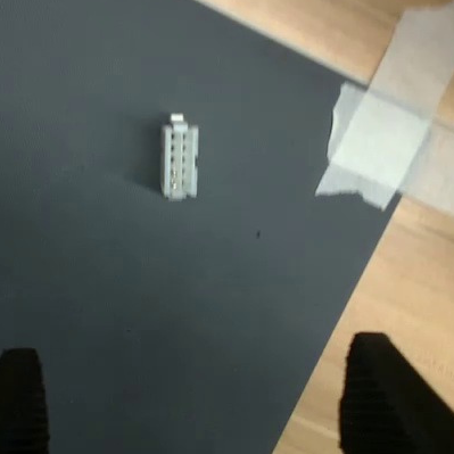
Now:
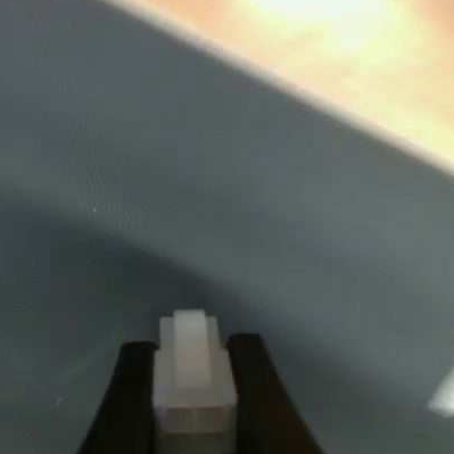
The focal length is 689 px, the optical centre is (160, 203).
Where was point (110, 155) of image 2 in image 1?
[126, 49]
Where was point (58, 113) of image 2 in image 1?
[101, 27]
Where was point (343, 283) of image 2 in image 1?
[245, 119]
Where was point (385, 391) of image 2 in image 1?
[271, 182]
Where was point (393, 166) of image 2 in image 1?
[265, 55]
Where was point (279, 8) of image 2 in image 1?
out of view
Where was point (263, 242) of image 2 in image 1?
[204, 97]
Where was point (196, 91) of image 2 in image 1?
[168, 16]
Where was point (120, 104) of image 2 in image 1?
[131, 22]
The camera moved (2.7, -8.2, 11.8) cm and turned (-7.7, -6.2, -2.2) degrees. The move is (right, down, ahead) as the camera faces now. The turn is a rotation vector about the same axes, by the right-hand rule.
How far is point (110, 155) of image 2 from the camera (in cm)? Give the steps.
Match in image 1: (126, 49)
Lens distortion: small
Corrected for the turn = (126, 49) rotated by (7.7, 6.2, 2.2) degrees = (209, -52)
Shift in y = -52 - 155 = -207 px
Pixels from centre = -52 - 203 = -255 px
Depth = (focal length * move down - pixels from centre * move ahead) / shift = (689 * (-8.2) - (-255) * 11.8) / (-207) = (-5649.8 - (-3009)) / (-207) = -2640.8 / (-207) = 12.8 cm
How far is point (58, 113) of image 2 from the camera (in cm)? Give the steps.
Match in image 1: (101, 27)
Lens distortion: small
Corrected for the turn = (101, 27) rotated by (7.7, 6.2, 2.2) degrees = (184, -76)
Shift in y = -76 - 113 = -189 px
Pixels from centre = -76 - 203 = -279 px
Depth = (focal length * move down - pixels from centre * move ahead) / shift = (689 * (-8.2) - (-279) * 11.8) / (-189) = (-5649.8 - (-3292.2)) / (-189) = -2357.6 / (-189) = 12.5 cm
